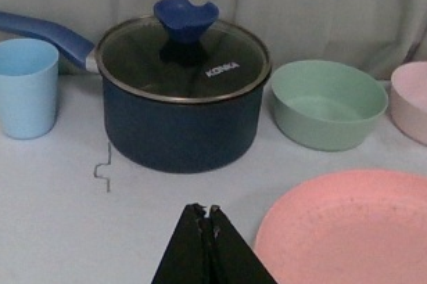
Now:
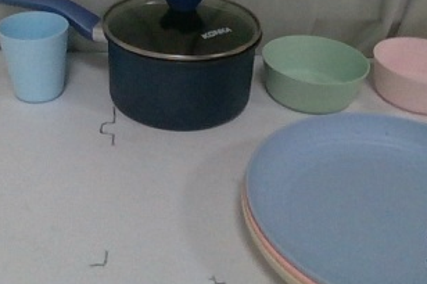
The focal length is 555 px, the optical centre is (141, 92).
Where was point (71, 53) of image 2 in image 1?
[62, 78]
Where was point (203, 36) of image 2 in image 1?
[207, 74]
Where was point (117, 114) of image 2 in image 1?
[112, 152]
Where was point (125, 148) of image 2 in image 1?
[121, 197]
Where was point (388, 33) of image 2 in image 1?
[407, 55]
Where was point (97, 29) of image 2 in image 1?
[91, 59]
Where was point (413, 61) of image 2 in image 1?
out of view
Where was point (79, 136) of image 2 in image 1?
[71, 181]
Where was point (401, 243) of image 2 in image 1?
out of view
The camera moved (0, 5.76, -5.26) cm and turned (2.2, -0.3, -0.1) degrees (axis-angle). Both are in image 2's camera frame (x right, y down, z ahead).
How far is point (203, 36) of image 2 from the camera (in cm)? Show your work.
Match in image 1: (207, 74)
Lens distortion: small
With the camera's turn undone = (207, 74) rotated by (-2.2, 0.3, 0.1) degrees = (210, 95)
Shift in y = 95 - 36 = 59 px
Pixels from centre = 95 - 92 = 3 px
Depth = (focal length × move down - pixels from centre × move ahead) / shift = (555 × 5.76 - 3 × (-5.26)) / 59 = (3196.8 - (-15.78)) / 59 = 3212.58 / 59 = 54.5 cm
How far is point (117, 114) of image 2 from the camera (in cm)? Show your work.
Match in image 1: (112, 152)
Lens distortion: small
With the camera's turn undone = (112, 152) rotated by (-2.2, 0.3, 0.1) degrees = (115, 174)
Shift in y = 174 - 114 = 60 px
Pixels from centre = 174 - 92 = 82 px
Depth = (focal length × move down - pixels from centre × move ahead) / shift = (555 × 5.76 - 82 × (-5.26)) / 60 = (3196.8 - (-431.32)) / 60 = 3628.12 / 60 = 60.5 cm
